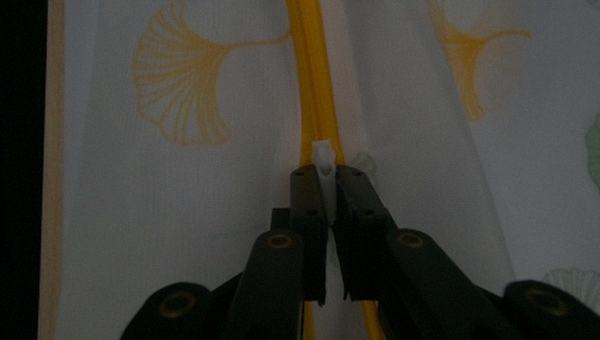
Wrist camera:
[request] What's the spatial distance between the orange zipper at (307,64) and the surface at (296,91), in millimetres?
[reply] roughly 11 mm
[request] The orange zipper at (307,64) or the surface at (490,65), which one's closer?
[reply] The orange zipper at (307,64), I think.
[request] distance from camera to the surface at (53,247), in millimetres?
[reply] I'd estimate 116 mm.
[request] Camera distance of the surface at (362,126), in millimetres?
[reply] Around 121 mm.
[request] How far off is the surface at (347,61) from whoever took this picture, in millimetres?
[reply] That's 129 mm.
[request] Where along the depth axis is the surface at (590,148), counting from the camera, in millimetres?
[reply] 152 mm.
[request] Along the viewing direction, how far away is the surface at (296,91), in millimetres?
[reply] 118 mm from the camera.
